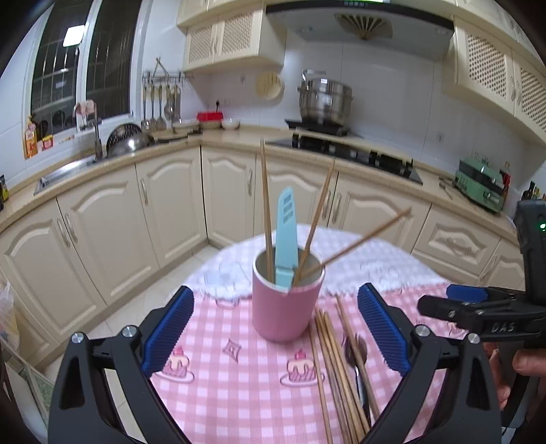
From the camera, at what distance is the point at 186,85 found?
1353mm

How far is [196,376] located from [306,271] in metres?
0.19

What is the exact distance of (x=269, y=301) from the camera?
0.21m

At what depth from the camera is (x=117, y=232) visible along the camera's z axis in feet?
2.72

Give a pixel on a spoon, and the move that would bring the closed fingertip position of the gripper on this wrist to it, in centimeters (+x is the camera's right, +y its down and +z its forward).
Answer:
(363, 348), offset (12.2, 13.1, 10.9)

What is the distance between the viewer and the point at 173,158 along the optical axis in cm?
100.6

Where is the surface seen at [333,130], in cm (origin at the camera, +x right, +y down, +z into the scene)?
(27.0, -45.4, 87.3)

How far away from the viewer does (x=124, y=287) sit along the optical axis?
0.93 metres

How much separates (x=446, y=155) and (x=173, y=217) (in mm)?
1731

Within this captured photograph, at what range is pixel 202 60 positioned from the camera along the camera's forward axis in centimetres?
112.5

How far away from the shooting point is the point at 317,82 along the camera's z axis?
854 millimetres

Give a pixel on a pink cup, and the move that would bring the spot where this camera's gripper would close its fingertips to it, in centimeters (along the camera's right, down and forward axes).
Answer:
(286, 307), offset (1.2, 4.8, 7.9)

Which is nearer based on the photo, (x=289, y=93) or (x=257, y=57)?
(x=257, y=57)

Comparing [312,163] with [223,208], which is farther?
[223,208]

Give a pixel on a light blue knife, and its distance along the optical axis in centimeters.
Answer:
[285, 236], 25.7 centimeters

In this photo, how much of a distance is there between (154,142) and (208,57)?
0.80 m

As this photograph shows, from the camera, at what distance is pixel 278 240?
0.26 meters

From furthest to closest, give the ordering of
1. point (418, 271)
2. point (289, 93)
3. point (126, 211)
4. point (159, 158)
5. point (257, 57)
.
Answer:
point (289, 93) → point (257, 57) → point (159, 158) → point (126, 211) → point (418, 271)

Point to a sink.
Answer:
(68, 167)

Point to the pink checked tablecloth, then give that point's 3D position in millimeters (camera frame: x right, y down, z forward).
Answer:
(239, 386), at (-42, 186, 195)

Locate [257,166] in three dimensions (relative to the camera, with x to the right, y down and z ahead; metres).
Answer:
(-0.089, -0.306, 1.004)

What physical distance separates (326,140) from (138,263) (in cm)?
118.9
